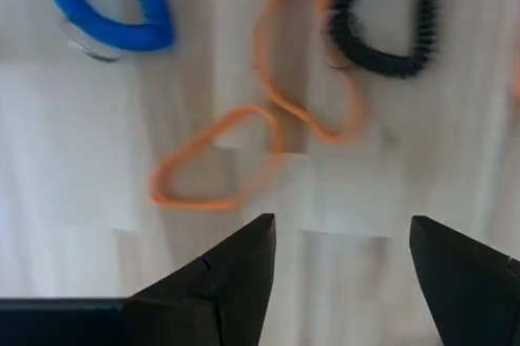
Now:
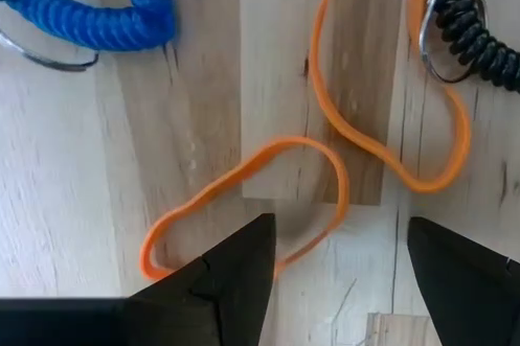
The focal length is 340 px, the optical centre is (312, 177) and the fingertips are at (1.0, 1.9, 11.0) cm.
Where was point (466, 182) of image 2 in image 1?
[360, 137]
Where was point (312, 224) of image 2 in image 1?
[261, 166]
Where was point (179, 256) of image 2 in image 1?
[176, 191]
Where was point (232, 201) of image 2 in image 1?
[208, 148]
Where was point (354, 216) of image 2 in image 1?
[288, 161]
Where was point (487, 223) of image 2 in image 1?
[376, 166]
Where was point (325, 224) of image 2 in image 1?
[270, 166]
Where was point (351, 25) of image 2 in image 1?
[282, 36]
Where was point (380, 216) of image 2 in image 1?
[306, 161]
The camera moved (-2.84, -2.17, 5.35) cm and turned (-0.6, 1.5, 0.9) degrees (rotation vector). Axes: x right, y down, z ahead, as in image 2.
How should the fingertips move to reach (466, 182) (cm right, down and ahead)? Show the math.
Match in image 1: (360, 137)
Lens distortion: small
Without the rotation = (360, 137) rotated by (0.6, -1.5, -0.9) degrees = (350, 133)
Shift in x = 350 − 466 = -116 px
Pixels from centre = 350 − 312 = 38 px
Depth = (focal length × move right − pixels from centre × move ahead) / shift = (340 × (-2.84) − 38 × 5.35) / (-116) = (-965.6 − 203.3) / (-116) = -1168.9 / (-116) = 10.1 cm
Right of the camera = (x − centre x) × depth / focal length = (466 − 312) × 10.1 / 340 = 4.6 cm
Down from the camera = (y − centre y) × depth / focal length = (182 − 177) × 10.1 / 340 = 0.1 cm
From the fingertips = (right, down, depth) − fingertips = (4.6, 0.1, 10.1) − (1.0, 1.9, 11.0) = (3.6, -1.8, -0.9) cm
Would closing now pinch that exact spot? no
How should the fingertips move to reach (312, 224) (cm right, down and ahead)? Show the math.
Match in image 1: (261, 166)
Lens distortion: small
Without the rotation = (261, 166) rotated by (0.6, -1.5, -0.9) degrees = (252, 163)
Shift in y = 163 − 224 = -61 px
Pixels from centre = 163 − 177 = -14 px
Depth = (focal length × move down − pixels from centre × move ahead) / shift = (340 × (-2.17) − (-14) × 5.35) / (-61) = (-737.8 − (-74.9)) / (-61) = -662.9 / (-61) = 10.9 cm
Right of the camera = (x − centre x) × depth / focal length = (312 − 312) × 10.9 / 340 = 0.0 cm
Down from the camera = (y − centre y) × depth / focal length = (224 − 177) × 10.9 / 340 = 1.5 cm
From the fingertips = (right, down, depth) − fingertips = (0.0, 1.5, 10.9) − (1.0, 1.9, 11.0) = (-1.0, -0.4, -0.1) cm
Would closing now pinch that exact spot? yes
